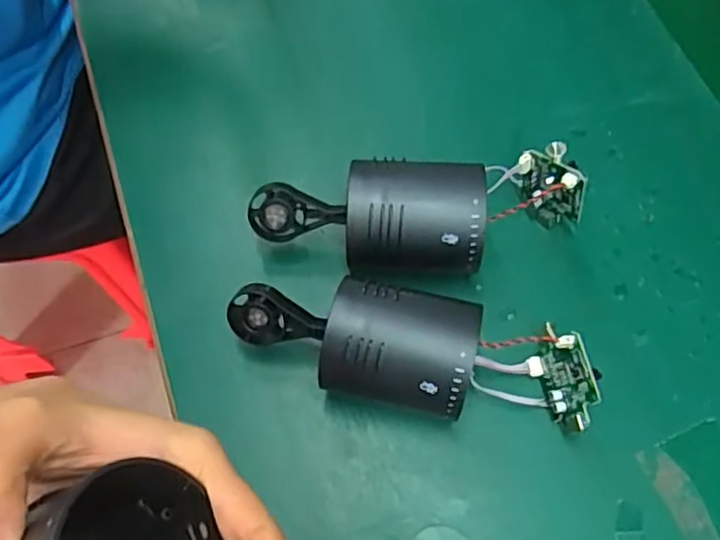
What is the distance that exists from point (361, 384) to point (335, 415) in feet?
0.122

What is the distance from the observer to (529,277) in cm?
35.1

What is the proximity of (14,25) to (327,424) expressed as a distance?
1.364 ft

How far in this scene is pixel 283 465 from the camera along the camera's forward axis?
309 mm

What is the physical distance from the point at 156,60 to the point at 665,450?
384 mm

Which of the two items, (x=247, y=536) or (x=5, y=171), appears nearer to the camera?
(x=247, y=536)

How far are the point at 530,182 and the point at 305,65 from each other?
0.620 feet

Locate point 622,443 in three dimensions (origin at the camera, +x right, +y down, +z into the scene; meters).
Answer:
(0.126, 0.083, 0.313)

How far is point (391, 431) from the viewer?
0.318 m

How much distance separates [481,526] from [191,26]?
357mm

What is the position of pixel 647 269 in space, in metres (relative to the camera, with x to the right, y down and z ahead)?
(0.153, 0.000, 0.353)

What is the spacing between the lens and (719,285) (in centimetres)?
34.9

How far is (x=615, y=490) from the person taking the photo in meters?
0.304

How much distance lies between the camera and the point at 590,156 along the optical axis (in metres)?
0.385

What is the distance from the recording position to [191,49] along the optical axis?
0.449m

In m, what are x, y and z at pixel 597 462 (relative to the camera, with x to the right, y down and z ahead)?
(0.113, 0.091, 0.309)

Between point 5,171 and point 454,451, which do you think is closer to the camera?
point 454,451

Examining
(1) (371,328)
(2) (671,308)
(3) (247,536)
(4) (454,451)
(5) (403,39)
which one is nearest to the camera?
(3) (247,536)

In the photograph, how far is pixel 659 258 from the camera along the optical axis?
35.5 cm

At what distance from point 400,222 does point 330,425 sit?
0.103m

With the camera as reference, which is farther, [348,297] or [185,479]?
[348,297]

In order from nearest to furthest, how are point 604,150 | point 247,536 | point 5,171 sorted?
1. point 247,536
2. point 604,150
3. point 5,171

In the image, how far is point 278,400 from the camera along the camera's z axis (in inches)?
12.72
